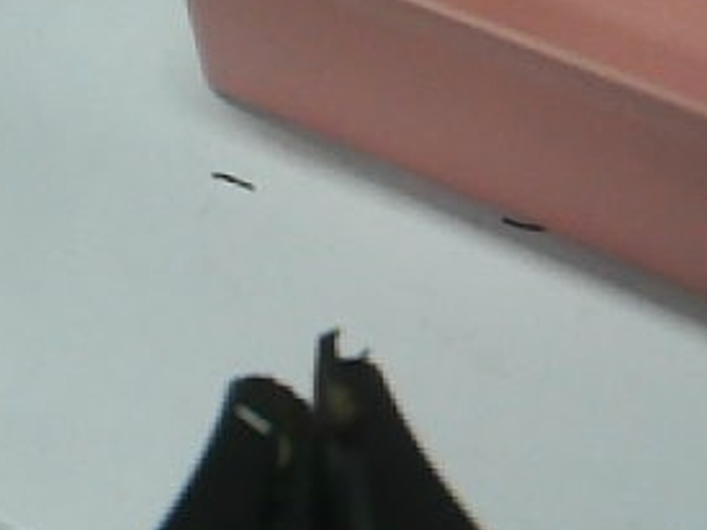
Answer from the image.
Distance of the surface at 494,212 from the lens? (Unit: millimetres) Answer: 425 millimetres
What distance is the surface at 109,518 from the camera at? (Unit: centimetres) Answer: 37.2 centimetres
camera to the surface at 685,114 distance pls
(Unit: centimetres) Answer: 33.0 centimetres
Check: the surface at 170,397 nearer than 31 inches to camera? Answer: yes
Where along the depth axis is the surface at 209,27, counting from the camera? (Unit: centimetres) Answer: 39.7 centimetres
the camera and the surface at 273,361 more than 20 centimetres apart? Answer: yes
